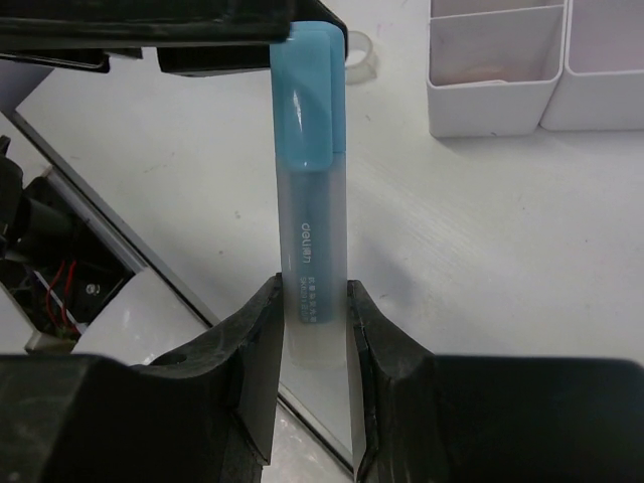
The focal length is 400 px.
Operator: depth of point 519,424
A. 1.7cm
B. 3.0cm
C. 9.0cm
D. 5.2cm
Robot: B
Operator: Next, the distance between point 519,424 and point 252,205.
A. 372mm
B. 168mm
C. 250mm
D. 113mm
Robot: A
